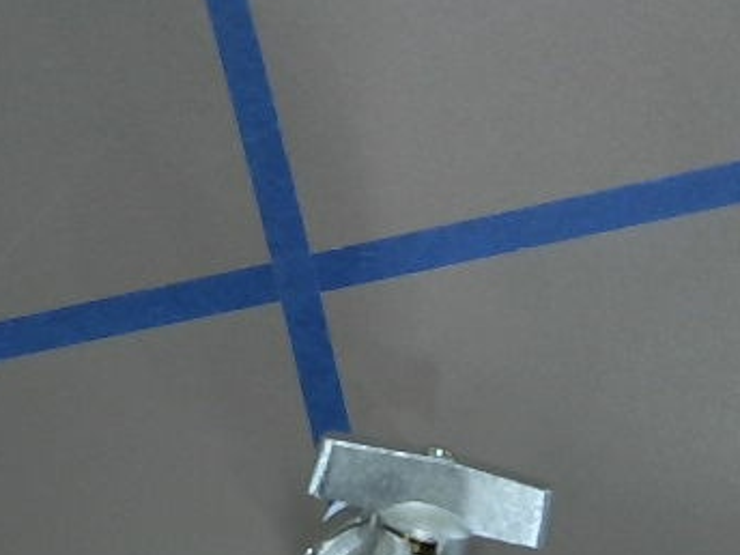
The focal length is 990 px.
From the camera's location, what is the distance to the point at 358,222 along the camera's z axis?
0.244 metres

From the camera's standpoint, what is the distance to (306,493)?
25.5 cm

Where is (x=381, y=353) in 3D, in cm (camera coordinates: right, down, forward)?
(0.3, 1.9, 25.0)

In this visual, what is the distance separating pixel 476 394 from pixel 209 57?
106mm

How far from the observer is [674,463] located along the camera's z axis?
25.4 cm

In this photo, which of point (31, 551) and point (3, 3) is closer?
point (3, 3)

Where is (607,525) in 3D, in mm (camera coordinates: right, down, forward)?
(59, 62, 256)

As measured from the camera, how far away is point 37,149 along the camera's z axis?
9.50 inches

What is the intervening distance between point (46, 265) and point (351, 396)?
0.084 metres

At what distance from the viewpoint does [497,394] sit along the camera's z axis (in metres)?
0.251

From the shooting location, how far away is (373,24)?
0.237 metres

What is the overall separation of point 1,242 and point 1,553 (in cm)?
8.3

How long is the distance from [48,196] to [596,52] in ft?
0.453

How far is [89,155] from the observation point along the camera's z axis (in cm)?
24.2

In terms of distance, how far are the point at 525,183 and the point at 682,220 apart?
1.51 inches

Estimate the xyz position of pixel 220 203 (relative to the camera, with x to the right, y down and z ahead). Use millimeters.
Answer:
(-37, -18, 244)

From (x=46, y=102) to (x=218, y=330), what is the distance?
0.233 ft

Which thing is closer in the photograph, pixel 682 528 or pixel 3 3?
pixel 3 3

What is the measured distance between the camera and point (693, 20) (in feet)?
0.779

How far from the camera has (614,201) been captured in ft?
0.800
